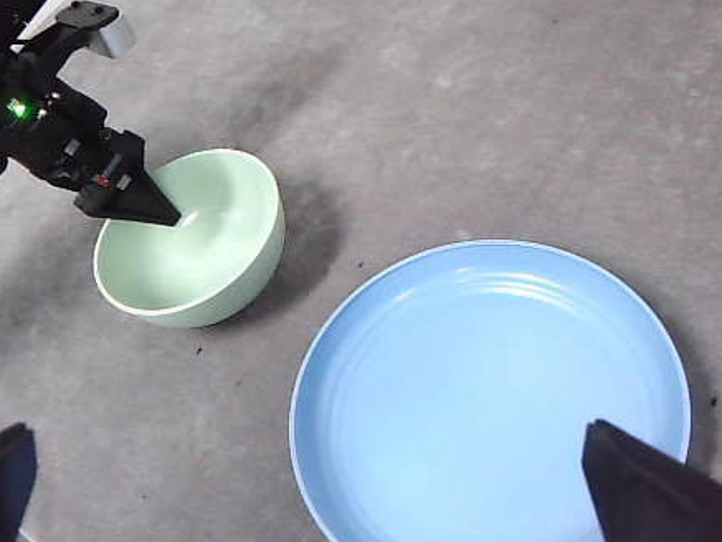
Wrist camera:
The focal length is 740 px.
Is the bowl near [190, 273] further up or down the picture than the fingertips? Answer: up
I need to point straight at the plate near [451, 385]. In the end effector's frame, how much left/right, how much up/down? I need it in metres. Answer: right by 0.078; down by 0.136
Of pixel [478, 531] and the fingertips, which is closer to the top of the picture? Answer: the fingertips
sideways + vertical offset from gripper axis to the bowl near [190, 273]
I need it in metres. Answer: left by 0.084; down by 0.123
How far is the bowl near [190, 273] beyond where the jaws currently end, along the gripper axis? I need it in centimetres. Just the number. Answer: 38.6
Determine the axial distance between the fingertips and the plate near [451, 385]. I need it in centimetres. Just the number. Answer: 25.2
